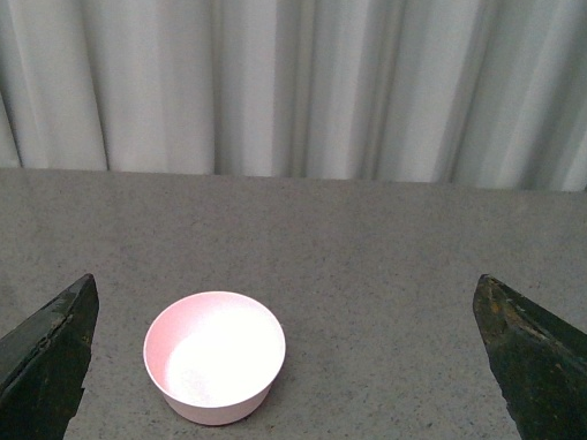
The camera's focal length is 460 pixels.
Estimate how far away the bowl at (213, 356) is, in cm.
42.2
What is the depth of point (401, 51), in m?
0.67
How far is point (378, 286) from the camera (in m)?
0.52
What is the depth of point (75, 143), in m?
0.73
